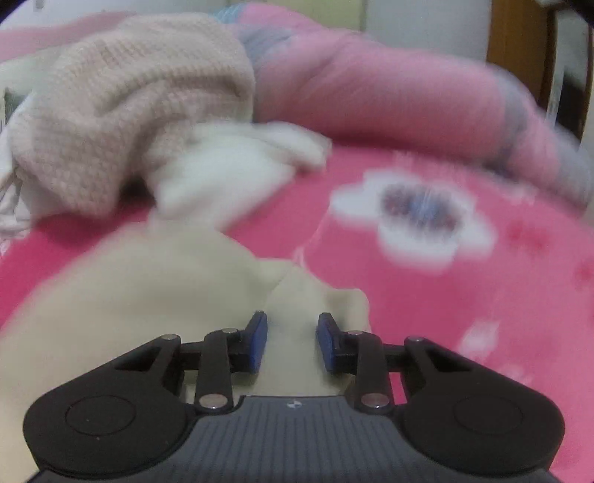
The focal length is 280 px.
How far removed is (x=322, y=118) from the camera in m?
0.49

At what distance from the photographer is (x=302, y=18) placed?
647mm

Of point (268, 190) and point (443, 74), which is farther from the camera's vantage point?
point (443, 74)

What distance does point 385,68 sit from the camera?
1.345 ft

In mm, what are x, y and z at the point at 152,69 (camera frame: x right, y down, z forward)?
(-179, -235, 254)

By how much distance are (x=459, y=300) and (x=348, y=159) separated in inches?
12.54

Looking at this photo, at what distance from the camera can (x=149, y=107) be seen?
0.25 meters

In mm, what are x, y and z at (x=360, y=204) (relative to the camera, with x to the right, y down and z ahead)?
(79, -67, 337)

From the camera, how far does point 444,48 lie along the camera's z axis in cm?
147.1

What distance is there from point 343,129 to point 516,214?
364mm

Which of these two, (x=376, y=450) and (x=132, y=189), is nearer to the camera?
(x=376, y=450)

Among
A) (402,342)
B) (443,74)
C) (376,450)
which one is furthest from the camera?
(443,74)

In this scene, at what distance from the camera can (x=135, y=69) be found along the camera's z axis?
24.8 centimetres

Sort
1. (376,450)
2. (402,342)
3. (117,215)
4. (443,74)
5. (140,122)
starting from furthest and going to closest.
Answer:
1. (443,74)
2. (117,215)
3. (140,122)
4. (402,342)
5. (376,450)

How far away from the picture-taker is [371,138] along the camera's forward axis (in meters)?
0.53

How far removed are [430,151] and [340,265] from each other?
0.45 m

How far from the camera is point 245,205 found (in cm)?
28.8

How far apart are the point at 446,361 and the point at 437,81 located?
1.807ft

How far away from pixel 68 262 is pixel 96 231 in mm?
59

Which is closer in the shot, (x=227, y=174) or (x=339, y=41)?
(x=227, y=174)

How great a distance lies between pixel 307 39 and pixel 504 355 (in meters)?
0.57

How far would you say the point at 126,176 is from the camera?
0.27m

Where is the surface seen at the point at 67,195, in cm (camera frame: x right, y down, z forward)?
(-22.5, -6.1, 19.9)
